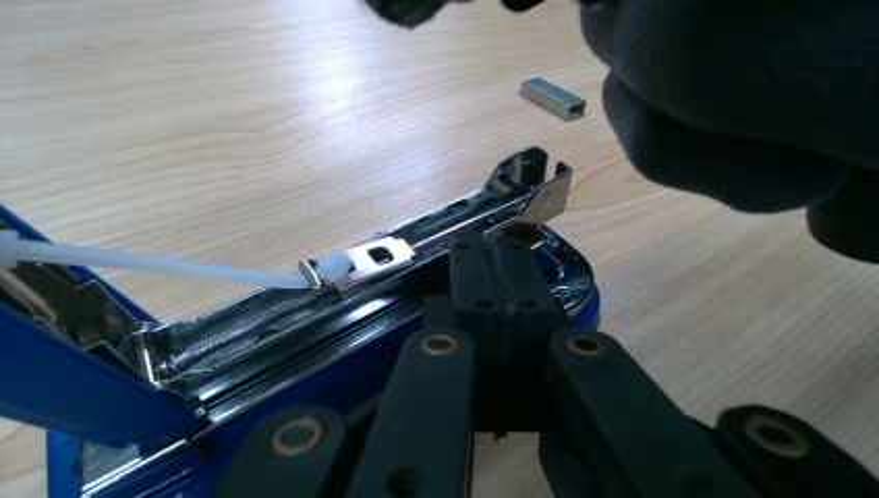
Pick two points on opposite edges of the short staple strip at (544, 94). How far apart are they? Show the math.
Physical span ≈ 3.8 cm
Edge pixels: (522, 83), (583, 114)
Span in the image = sqrt((583 - 522)^2 + (114 - 83)^2) = 68 px
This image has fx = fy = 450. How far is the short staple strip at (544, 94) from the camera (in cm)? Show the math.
Distance from the camera = focal length * physical span / span in the image = 450 * 3.8 / 68 = 25.1 cm
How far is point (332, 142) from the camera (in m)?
0.205
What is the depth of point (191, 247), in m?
0.151
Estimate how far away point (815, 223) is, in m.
0.077
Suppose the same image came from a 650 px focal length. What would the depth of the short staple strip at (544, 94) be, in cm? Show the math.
Distance from the camera = focal length * physical span / span in the image = 650 * 3.8 / 68 = 36.3 cm
